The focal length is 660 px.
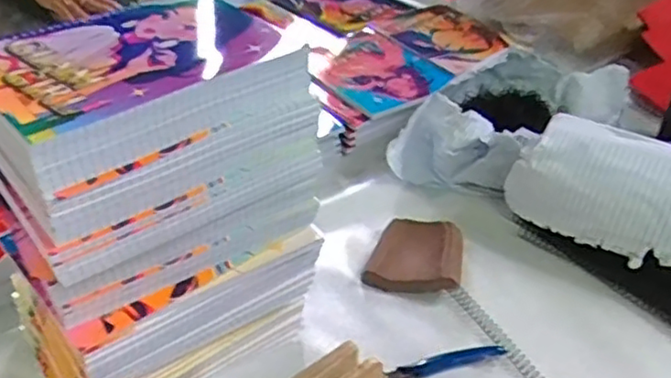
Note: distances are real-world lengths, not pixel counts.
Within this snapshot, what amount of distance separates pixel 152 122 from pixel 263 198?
0.105m

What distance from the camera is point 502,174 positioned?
71.8 centimetres

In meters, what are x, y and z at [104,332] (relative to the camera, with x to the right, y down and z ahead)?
(-0.151, 0.094, 0.426)

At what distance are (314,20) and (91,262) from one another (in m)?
0.742

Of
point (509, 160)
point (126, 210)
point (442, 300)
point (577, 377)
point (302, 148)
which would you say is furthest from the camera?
point (509, 160)

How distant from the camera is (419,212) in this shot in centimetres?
73.9

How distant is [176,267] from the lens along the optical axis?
1.491 feet

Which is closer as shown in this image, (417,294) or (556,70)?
(417,294)

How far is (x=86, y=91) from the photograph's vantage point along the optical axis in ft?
1.290

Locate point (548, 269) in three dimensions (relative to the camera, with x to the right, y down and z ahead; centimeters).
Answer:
(21.1, 8.0, 66.6)

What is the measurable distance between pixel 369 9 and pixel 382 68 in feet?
0.755

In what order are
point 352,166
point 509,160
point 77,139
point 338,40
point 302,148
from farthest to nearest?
point 338,40 → point 352,166 → point 509,160 → point 302,148 → point 77,139

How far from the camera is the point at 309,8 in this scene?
3.575ft

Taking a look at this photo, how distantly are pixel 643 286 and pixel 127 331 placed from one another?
46.6 centimetres

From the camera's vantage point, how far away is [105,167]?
0.381m

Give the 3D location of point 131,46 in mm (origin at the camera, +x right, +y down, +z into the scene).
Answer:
(-140, -98, 442)

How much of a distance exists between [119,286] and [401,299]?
0.280m

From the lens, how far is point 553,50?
1.013 m

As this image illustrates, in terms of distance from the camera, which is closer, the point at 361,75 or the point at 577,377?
the point at 577,377

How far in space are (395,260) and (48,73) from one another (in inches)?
13.66

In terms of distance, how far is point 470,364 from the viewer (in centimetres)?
55.6

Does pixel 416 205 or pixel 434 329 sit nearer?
pixel 434 329

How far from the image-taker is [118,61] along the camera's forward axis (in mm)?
424
